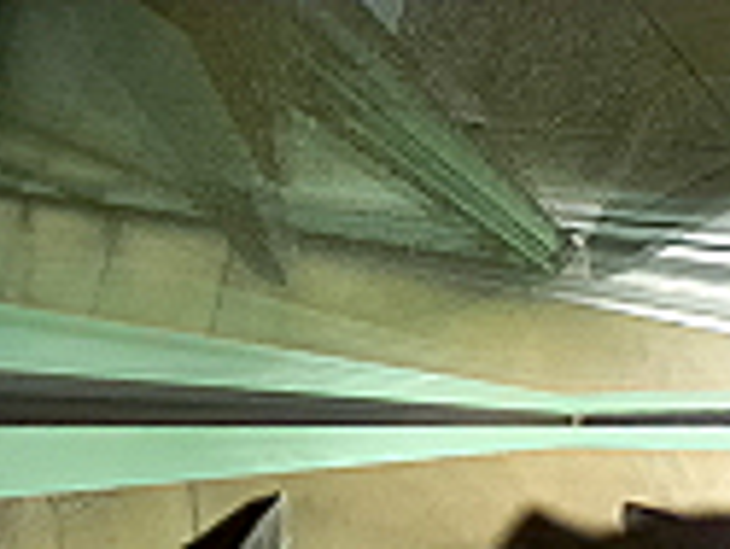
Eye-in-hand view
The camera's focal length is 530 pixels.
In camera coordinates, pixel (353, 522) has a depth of 1.194 m.
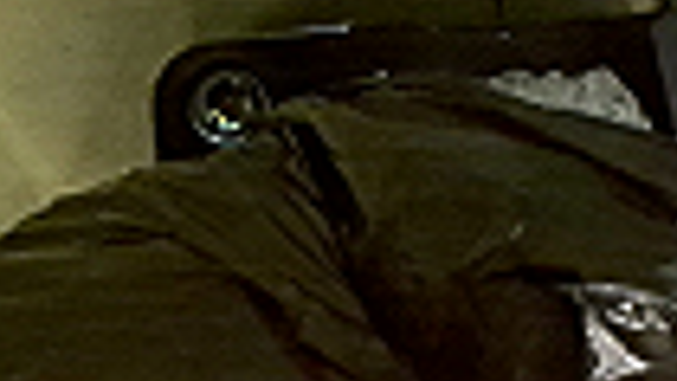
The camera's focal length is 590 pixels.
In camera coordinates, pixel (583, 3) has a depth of 0.780 m.
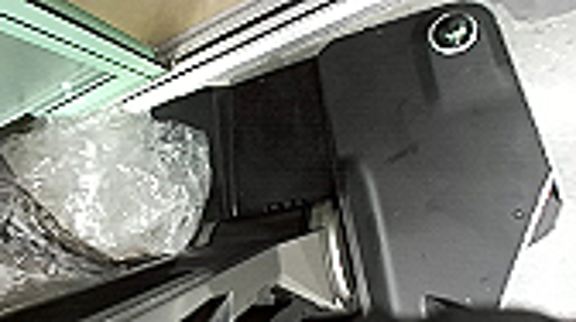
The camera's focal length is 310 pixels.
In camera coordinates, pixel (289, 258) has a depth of 0.266 m.
